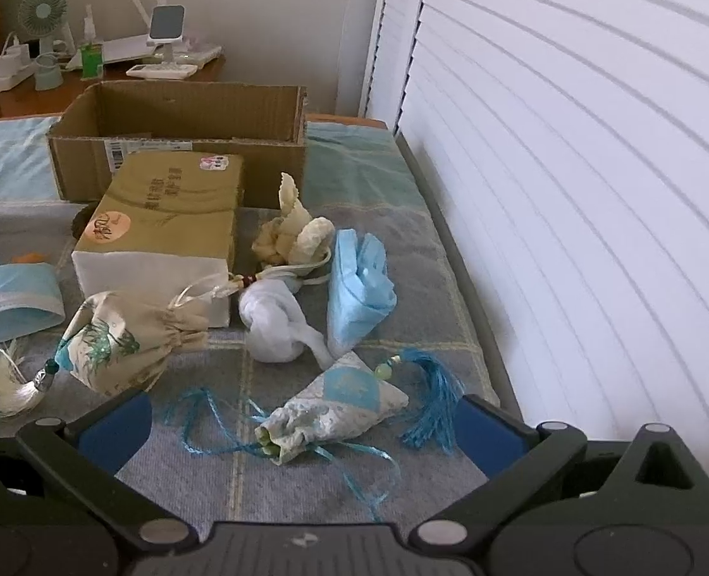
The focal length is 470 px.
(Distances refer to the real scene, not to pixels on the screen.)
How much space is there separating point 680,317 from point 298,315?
0.206 m

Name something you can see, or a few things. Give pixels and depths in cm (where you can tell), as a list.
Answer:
- blue-white sachet [338, 409]: 22.6 cm
- white cloth knot [276, 324]: 25.7 cm
- tissue pack [165, 225]: 26.5 cm
- blue tassel [431, 391]: 27.5 cm
- open cardboard box [178, 140]
- cream knot [295, 235]: 32.3 cm

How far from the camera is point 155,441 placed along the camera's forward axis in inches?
8.84

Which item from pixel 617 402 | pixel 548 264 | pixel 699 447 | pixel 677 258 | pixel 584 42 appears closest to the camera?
pixel 699 447

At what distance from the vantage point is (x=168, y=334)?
231 millimetres

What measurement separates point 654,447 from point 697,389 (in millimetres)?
108

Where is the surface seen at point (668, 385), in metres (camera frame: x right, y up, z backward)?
(0.137, -0.041, -0.167)

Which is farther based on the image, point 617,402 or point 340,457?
point 340,457

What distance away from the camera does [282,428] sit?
0.723 ft

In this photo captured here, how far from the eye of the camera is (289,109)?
1.521ft

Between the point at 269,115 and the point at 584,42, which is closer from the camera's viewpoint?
the point at 584,42

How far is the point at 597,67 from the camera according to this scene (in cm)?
21.5

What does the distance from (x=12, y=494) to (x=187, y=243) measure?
0.713 feet

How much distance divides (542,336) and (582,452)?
0.208 m

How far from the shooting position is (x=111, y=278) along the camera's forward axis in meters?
0.252

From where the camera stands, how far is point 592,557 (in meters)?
0.048

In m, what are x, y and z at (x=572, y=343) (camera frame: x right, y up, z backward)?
(0.123, -0.030, -0.243)

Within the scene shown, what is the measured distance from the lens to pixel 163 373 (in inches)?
10.11
